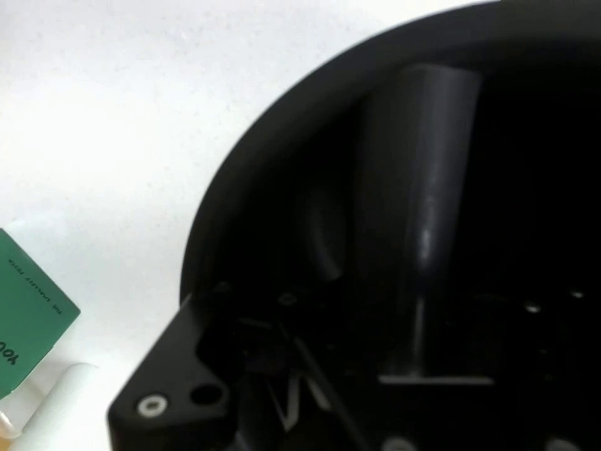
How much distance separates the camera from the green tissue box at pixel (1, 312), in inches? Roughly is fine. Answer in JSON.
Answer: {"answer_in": 16}
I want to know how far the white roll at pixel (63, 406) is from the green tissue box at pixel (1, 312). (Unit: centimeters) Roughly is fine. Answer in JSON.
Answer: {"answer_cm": 13}
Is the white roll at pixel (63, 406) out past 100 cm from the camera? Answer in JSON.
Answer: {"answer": false}
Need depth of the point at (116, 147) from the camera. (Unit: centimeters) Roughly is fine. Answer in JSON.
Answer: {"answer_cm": 41}
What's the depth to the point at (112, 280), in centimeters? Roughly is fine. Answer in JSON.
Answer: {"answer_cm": 47}
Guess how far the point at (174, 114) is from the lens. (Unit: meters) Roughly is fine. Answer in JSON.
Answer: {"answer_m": 0.39}
